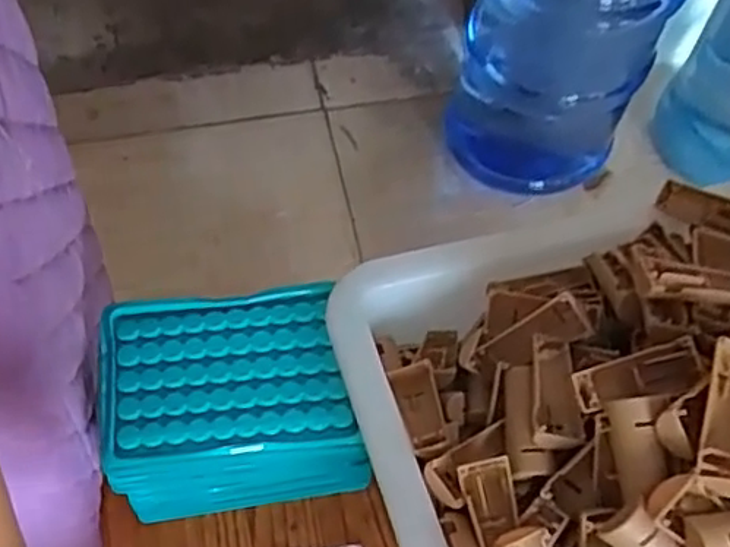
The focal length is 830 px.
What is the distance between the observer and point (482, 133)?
134.6cm

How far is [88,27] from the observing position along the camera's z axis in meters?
1.43

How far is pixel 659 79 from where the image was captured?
4.455 ft

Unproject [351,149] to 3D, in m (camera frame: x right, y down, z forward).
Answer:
(-0.028, -0.180, 1.307)

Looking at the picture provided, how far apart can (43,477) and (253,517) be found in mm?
128

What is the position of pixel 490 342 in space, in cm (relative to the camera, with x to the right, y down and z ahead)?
(5.4, 3.3, 38.6)

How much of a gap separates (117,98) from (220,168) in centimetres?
22.1

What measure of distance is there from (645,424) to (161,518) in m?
0.26

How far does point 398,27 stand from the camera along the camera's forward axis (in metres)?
1.41

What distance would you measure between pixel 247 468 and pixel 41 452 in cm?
10.0

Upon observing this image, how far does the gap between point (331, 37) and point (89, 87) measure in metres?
0.40

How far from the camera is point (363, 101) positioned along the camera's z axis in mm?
1369

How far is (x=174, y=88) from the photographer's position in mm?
1364

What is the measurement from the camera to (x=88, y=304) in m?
0.46

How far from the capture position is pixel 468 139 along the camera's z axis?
1.36m

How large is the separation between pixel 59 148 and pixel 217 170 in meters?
0.84

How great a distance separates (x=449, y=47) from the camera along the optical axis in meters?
1.38

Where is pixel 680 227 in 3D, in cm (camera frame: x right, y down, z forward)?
(14.6, -1.9, 43.5)
